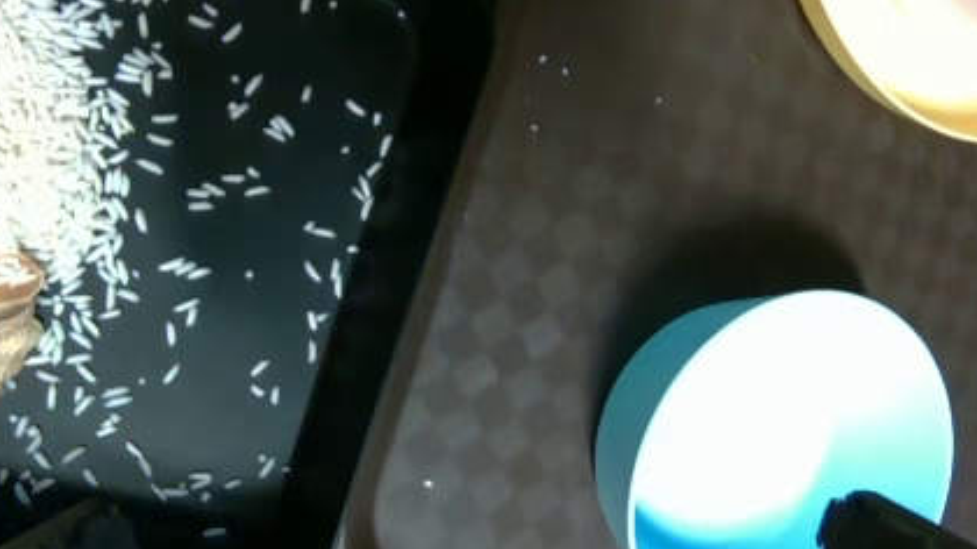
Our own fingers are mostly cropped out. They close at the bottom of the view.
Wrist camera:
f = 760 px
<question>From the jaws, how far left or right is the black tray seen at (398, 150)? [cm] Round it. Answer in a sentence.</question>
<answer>In the left-right direction, the black tray seen at (398, 150) is displaced from the claw by 2 cm left.</answer>
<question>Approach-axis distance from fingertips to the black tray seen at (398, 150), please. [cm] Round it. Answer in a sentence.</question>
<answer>In the pointing direction, the distance still to close between the jaws and the black tray seen at (398, 150) is 14 cm.</answer>
